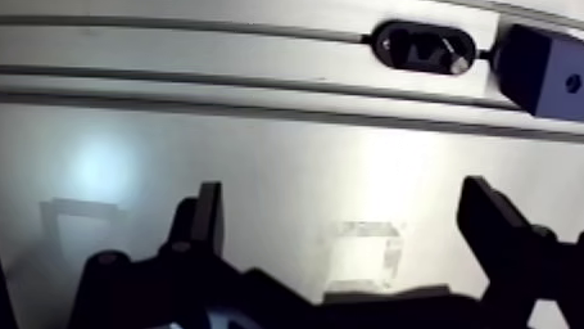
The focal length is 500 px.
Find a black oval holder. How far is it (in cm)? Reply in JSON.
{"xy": [425, 49], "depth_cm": 43.3}
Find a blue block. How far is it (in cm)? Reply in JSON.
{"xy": [544, 70], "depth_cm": 38.5}
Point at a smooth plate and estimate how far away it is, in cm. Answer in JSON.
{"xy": [268, 170], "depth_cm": 47.9}
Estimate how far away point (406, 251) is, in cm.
52.2
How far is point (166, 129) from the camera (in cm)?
46.0
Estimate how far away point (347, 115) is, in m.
0.47
